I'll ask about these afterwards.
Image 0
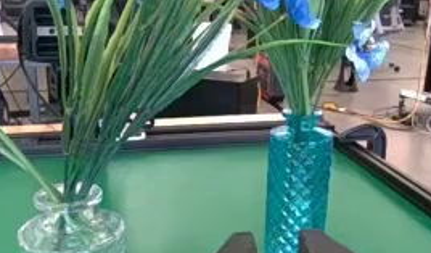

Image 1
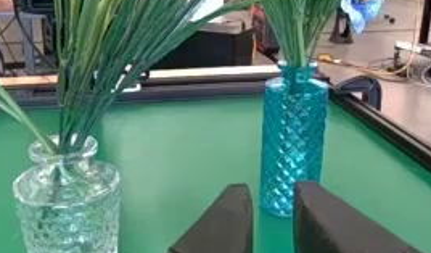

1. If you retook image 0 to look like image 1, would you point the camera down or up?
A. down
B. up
A.
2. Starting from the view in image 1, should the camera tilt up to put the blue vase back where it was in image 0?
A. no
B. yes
B.
